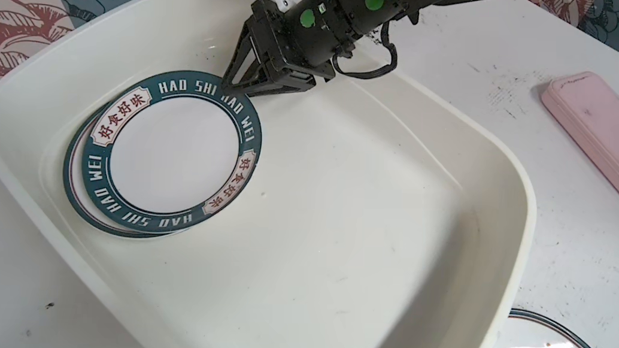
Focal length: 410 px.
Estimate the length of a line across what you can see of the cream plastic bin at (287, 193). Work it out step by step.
Real size ≈ 32.8 cm
Endpoints: (140, 341), (404, 77)
Size in pixels = √((404 - 140)² + (341 - 77)²) = 373 px
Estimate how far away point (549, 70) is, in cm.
60.1
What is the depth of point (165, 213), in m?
0.398
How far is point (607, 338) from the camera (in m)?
0.389
